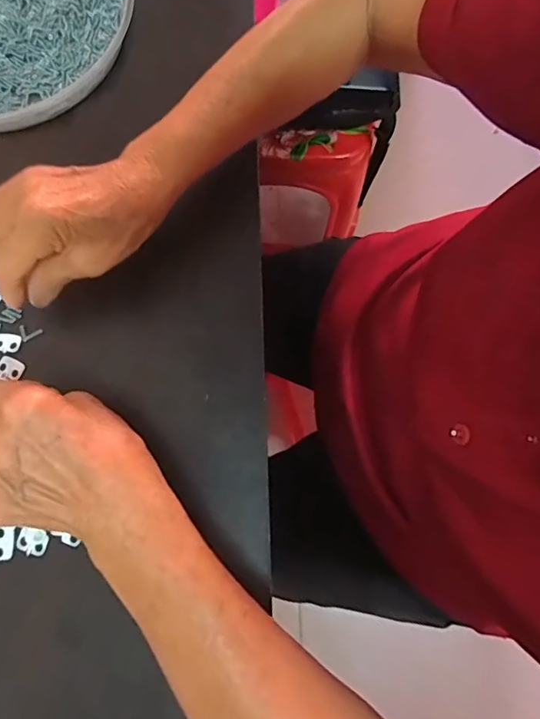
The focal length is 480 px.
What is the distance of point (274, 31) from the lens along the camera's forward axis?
0.854 ft

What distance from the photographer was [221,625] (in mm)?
245

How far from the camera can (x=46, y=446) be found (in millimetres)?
239

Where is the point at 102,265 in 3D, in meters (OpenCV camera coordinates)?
(-0.099, -0.056, 0.261)

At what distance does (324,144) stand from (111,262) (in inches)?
21.06

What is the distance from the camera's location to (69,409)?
250 mm

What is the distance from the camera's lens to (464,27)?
0.718ft

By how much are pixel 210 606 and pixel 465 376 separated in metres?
0.186

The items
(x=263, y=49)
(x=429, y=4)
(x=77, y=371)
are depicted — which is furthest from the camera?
(x=77, y=371)

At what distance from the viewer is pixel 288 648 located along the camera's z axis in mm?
266

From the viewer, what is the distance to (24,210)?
222 millimetres

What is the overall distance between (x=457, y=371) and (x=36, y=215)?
0.851 ft

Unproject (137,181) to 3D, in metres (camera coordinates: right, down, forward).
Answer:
(-0.078, -0.104, 0.252)

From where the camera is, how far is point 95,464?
0.245 metres

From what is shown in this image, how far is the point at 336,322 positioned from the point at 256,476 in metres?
0.197

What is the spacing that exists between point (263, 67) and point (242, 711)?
1.073ft

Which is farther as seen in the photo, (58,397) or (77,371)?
(77,371)

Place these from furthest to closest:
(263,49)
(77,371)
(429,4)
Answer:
(77,371) → (263,49) → (429,4)

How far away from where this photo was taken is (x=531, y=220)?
243 mm

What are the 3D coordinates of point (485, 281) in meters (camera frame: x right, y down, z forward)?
(0.117, -0.048, 0.281)

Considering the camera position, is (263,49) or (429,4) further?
(263,49)

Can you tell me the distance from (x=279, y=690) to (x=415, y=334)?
0.676ft

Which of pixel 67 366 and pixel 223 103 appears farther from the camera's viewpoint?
pixel 67 366
